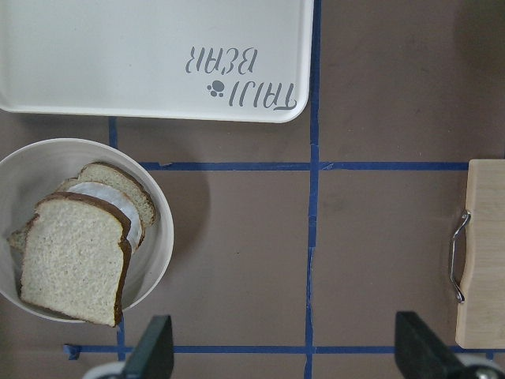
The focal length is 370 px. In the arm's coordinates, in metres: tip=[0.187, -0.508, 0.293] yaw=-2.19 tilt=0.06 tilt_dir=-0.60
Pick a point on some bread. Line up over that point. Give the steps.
Bread: pixel (77, 249)
Spot straight below the gripper: (265, 223)
Gap right in the image ~ -0.189 m
Gap up in the image ~ -0.009 m
Image right, in the arm's axes = (cos(yaw), sin(yaw)) = (cos(-2.19), sin(-2.19)) = (-0.580, -0.814)
Image up, in the arm's axes = (-sin(yaw), cos(yaw)) = (0.814, -0.580)
Move = gap right * image right + gap up * image up = -0.189 * (-0.580, -0.814) + (-0.009) * (0.814, -0.580) = (0.102, 0.159) m
Goal = tip + move = (0.187, -0.508) + (0.102, 0.159) = (0.289, -0.349) m
Length of the move = sqrt(0.102**2 + 0.159**2) = 0.189 m
Already lined up (within 0.02 m)? 0.189 >= 0.02, so no
